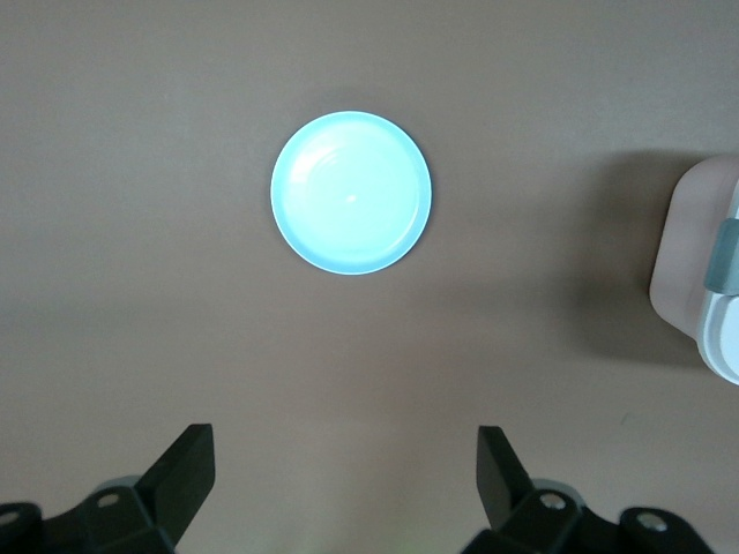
Give me the width of the blue plate, please.
(A) 19 centimeters (B) 13 centimeters
=> (A) 19 centimeters
At what distance from the camera does the blue plate appear?
(A) 52 centimeters (B) 220 centimeters (C) 107 centimeters
=> (A) 52 centimeters
